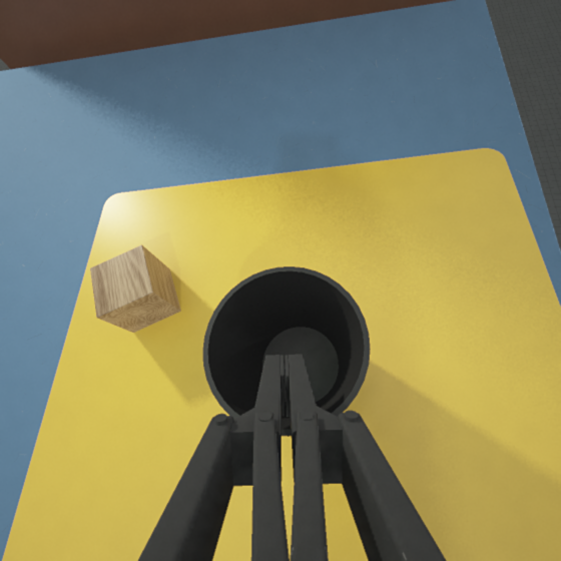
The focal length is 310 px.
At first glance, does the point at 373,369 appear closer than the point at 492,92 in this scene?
Yes

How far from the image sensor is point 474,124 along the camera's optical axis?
0.963ft

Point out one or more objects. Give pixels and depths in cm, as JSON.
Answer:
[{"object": "block", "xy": [133, 290], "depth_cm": 23.2}, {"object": "cup", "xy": [287, 328], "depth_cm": 24.0}]

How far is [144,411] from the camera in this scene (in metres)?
0.240

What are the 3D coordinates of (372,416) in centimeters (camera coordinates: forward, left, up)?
(21.1, -6.2, -9.2)

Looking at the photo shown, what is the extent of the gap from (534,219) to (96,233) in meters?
0.399

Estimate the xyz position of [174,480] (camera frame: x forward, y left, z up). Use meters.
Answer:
(0.217, 0.074, -0.139)

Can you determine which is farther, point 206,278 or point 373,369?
point 206,278

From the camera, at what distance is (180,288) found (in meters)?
0.279

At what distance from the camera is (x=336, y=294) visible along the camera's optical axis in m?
0.175

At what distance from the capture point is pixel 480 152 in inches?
11.01

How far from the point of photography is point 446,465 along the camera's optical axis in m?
0.193

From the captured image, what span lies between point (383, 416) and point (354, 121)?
0.279 metres

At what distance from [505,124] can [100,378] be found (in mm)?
422

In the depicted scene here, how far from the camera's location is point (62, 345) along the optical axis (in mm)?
277

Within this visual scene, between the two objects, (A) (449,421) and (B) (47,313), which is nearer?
(A) (449,421)

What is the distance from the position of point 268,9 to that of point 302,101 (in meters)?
0.232

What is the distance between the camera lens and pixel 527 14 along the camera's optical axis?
4.234ft
